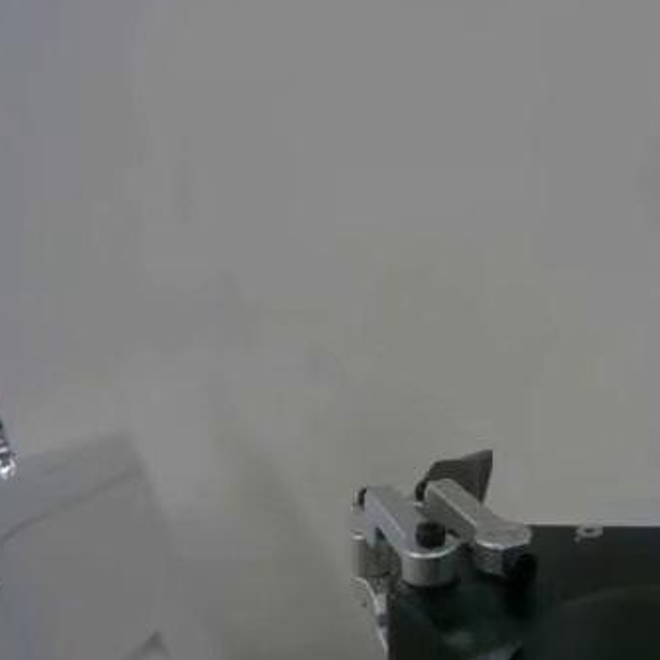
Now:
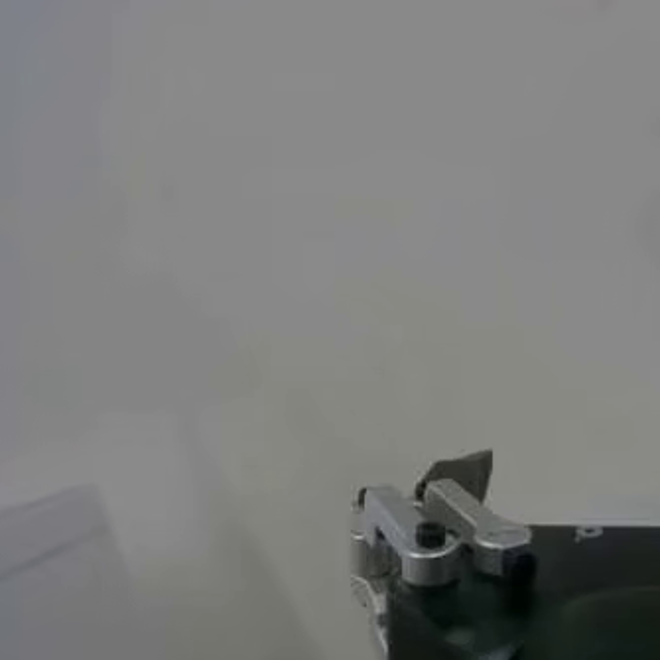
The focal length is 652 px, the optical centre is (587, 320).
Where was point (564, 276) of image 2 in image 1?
[582, 221]
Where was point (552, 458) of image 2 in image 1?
[575, 401]
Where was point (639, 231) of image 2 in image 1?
[657, 173]
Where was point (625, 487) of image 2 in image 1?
[647, 429]
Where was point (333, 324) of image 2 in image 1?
[355, 274]
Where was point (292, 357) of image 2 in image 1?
[316, 308]
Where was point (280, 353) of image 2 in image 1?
[304, 305]
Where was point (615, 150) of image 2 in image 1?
[631, 91]
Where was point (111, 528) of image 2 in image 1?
[153, 476]
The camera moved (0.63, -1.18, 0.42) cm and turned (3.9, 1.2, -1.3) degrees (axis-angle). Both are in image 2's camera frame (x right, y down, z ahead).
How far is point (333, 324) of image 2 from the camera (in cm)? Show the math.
Same point in image 1: (355, 274)
Lens distortion: small
Corrected for the turn = (355, 274) rotated by (-3.9, -1.2, 1.3) degrees = (341, 313)
Disparity in y = 313 - 324 = -11 px
Pixels from centre = 313 - 320 = -7 px
Depth = (focal length * move down - pixels from centre * move ahead) / disparity = (652 * (-1.18) - (-7) * 0.42) / (-11) = (-769.36 - (-2.94)) / (-11) = -766.42 / (-11) = 69.7 cm
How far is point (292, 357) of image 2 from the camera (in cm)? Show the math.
Same point in image 1: (316, 308)
Lens distortion: small
Corrected for the turn = (316, 308) rotated by (-3.9, -1.2, 1.3) degrees = (299, 346)
Disparity in y = 346 - 357 = -11 px
Pixels from centre = 346 - 320 = 26 px
Depth = (focal length * move down - pixels from centre * move ahead) / disparity = (652 * (-1.18) - 26 * 0.42) / (-11) = (-769.36 - 10.92) / (-11) = -780.28 / (-11) = 70.9 cm
